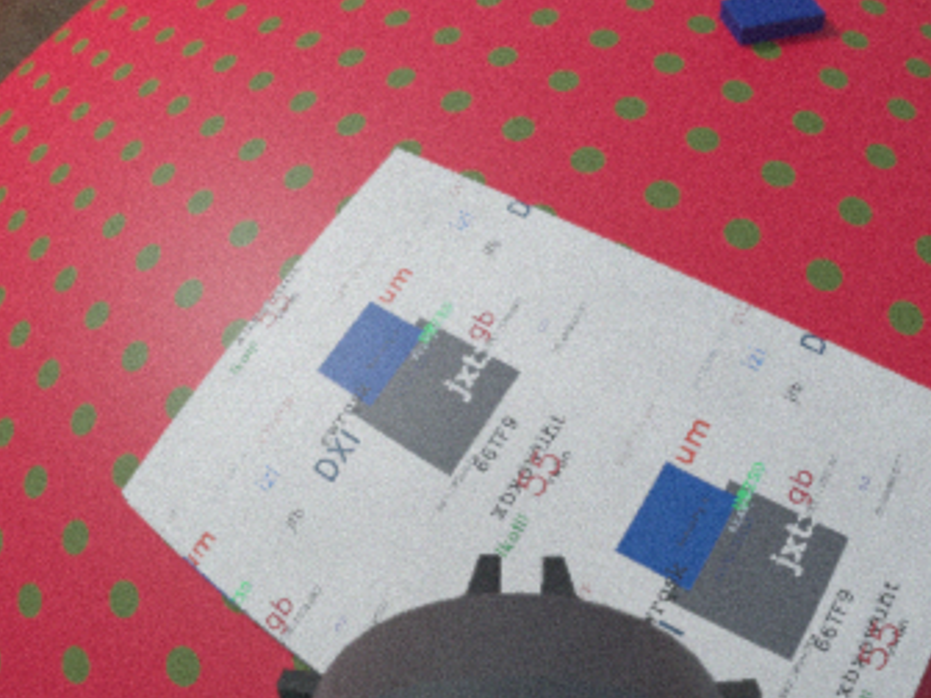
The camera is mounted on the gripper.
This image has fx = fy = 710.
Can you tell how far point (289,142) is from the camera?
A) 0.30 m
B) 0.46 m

A)

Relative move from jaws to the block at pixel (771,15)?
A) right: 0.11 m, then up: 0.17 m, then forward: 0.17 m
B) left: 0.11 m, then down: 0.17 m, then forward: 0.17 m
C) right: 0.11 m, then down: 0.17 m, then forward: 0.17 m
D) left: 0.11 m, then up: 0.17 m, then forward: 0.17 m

A)

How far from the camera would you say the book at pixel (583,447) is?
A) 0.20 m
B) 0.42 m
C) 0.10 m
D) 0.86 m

A)

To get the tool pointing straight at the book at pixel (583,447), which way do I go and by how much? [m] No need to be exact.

Right: 0.02 m, then up: 0.02 m.

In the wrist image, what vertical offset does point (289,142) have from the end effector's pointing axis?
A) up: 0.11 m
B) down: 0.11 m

A)

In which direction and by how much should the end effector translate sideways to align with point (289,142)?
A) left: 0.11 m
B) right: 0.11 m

A)

